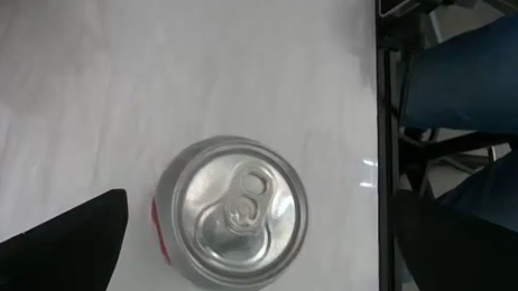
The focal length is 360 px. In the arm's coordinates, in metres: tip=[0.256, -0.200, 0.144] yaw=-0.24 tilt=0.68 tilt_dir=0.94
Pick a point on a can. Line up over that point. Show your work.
Can: pixel (231, 217)
Where the gripper would land: (233, 210)
Offset right in the image ≈ 0.000 m
Offset up in the image ≈ -0.003 m
Image right, in the arm's axes = (cos(yaw), sin(yaw)) = (cos(-0.24), sin(-0.24)) = (0.971, -0.238)
Image up, in the arm's axes = (-sin(yaw), cos(yaw)) = (0.238, 0.971)
Move = offset right × image right + offset up × image up = 0.000 × (0.971, -0.238) + (-0.003) × (0.238, 0.971) = (-0.001, -0.003) m
New position = tip + move = (0.256, -0.200) + (-0.001, -0.003) = (0.255, -0.203) m
Distance to move = √((-0.001)² + (-0.003)²) = 0.003 m
Lined up before moving (within 0.02 m)? 0.003 < 0.02, so yes
